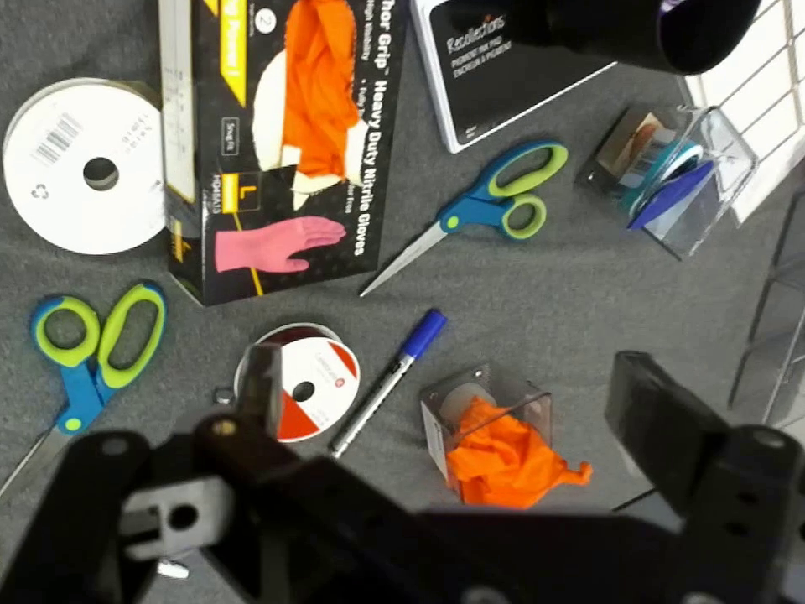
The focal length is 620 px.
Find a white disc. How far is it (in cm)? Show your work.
Pixel: (89, 122)
Edge pixels: (81, 79), (85, 253)
Size in the image = sqrt((85 - 81)^2 + (253 - 79)^2) = 174 px
Physical size: about 10.0 cm
Distance = focal length * physical size / size in the image = 620 * 10.0 / 174 = 35.6 cm
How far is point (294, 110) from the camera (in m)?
0.34
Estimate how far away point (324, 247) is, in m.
0.39
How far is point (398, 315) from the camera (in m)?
0.53
